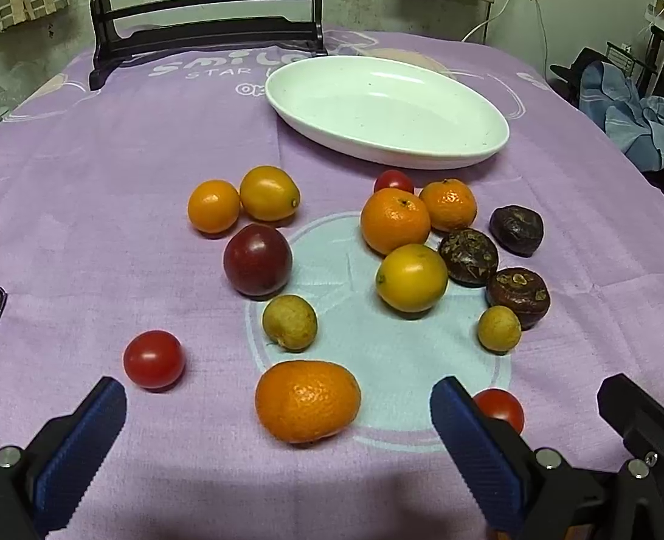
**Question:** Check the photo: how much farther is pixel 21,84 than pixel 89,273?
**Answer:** 65.5 centimeters.

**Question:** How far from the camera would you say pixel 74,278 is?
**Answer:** 20.0 centimeters.

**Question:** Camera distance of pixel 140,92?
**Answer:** 38.2 centimeters.

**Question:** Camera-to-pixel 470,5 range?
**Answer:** 95.3 centimeters.

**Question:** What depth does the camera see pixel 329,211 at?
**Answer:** 26.5 centimeters.

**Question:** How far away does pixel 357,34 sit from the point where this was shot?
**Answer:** 57.5 centimeters.

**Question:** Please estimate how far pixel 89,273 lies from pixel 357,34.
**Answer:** 60.1 centimeters.

